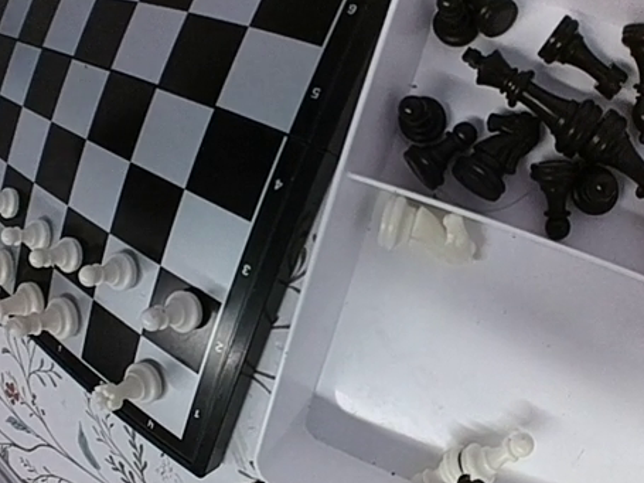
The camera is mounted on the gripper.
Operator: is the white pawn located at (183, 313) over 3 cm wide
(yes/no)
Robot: no
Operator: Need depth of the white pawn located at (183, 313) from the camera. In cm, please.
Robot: ~16.5 cm
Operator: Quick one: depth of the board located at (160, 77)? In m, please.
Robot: ~0.172 m
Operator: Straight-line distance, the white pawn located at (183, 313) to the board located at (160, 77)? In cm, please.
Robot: ~9.3 cm
